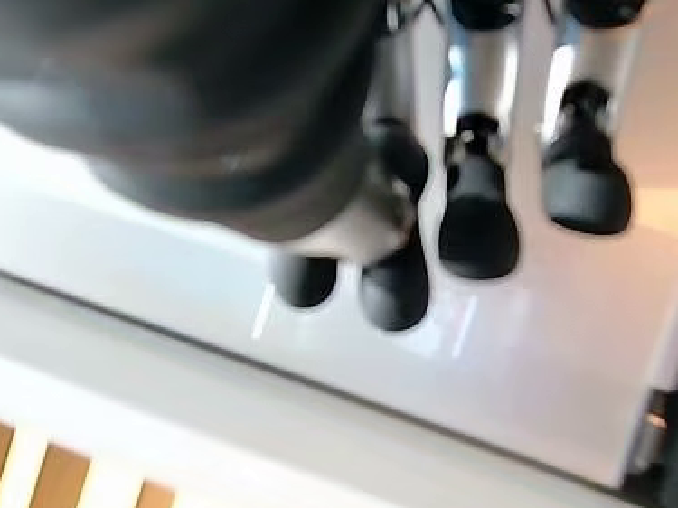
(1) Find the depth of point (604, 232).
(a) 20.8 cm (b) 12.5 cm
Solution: (b) 12.5 cm
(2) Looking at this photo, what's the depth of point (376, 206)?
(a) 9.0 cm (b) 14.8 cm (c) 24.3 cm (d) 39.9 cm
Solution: (a) 9.0 cm
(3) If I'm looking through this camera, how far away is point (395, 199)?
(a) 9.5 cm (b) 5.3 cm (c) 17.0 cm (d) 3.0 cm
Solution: (a) 9.5 cm
